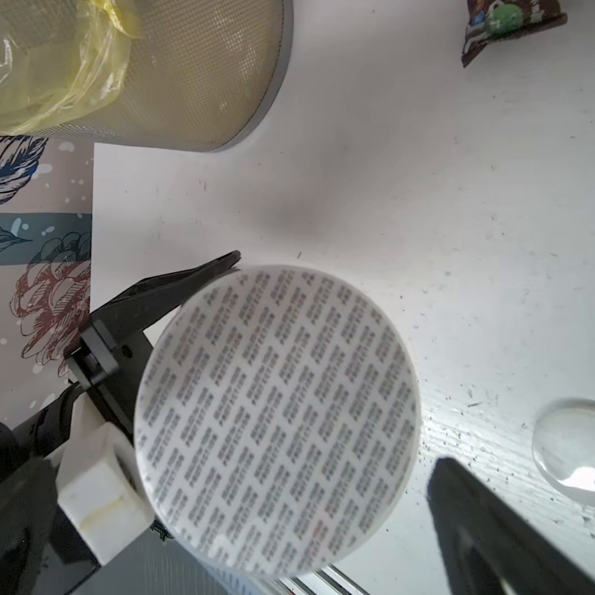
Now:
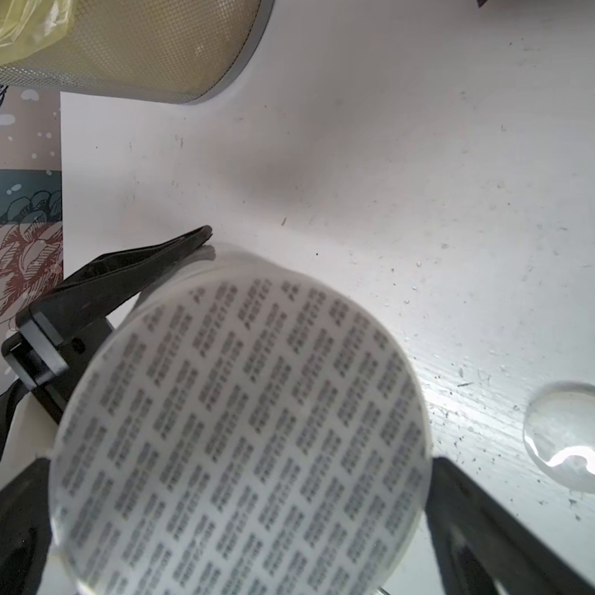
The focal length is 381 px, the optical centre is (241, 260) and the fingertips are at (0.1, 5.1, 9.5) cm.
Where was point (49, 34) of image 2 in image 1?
[103, 98]
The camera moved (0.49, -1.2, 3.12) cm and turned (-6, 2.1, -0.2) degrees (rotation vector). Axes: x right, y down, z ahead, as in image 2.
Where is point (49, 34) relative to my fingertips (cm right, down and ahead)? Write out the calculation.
In image 1: (103, 98)
Lens distortion: small
Without the rotation = (103, 98) rotated by (6, -2.1, 0.2) degrees = (80, 45)
Disparity in x = 80 - 49 = 31 px
Pixels from centre = 80 - 241 = -161 px
Depth = (focal length · move right - pixels from centre · move ahead) / disparity = (381 · 0.49 - (-161) · 3.12) / 31 = (186.69 - (-502.32)) / 31 = 689.01 / 31 = 22.2 cm
Right of the camera ≈ -11.2 cm
Down from the camera ≈ -12.3 cm
Offset = (right, down, depth) - fingertips = (-11.2, -12.3, 22.2) - (0.1, 5.1, 9.5) = (-11.3, -17.4, 12.7) cm
If I closed now, would that point be between the fingertips? no
